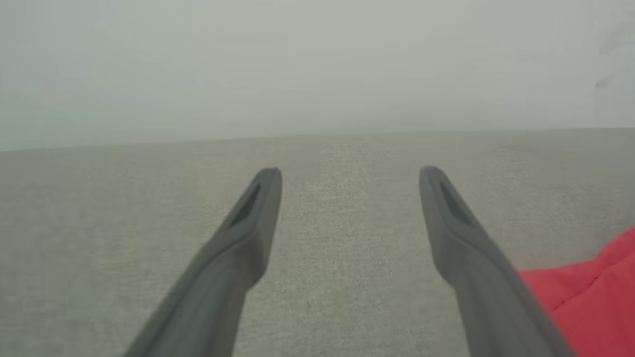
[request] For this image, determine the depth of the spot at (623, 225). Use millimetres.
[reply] roughly 287 millimetres
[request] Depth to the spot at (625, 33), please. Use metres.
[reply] roughly 0.613 metres
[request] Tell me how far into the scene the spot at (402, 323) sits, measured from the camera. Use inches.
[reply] roughly 8.5 inches
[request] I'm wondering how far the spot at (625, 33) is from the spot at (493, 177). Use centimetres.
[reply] roughly 59.2 centimetres
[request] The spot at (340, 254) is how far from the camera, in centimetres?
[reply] roughly 26.3 centimetres
